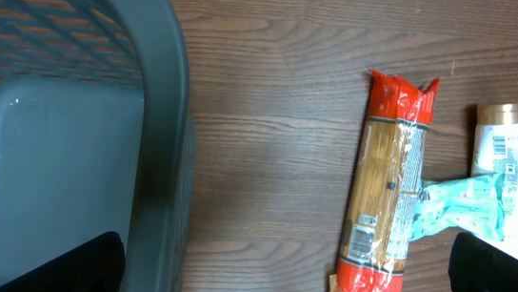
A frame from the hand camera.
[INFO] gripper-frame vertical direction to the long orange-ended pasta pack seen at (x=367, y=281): Down
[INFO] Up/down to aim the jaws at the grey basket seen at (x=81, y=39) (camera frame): Up
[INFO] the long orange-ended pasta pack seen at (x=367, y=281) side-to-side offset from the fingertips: Right: 0.104 m
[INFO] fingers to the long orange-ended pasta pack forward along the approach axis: 0.191 m
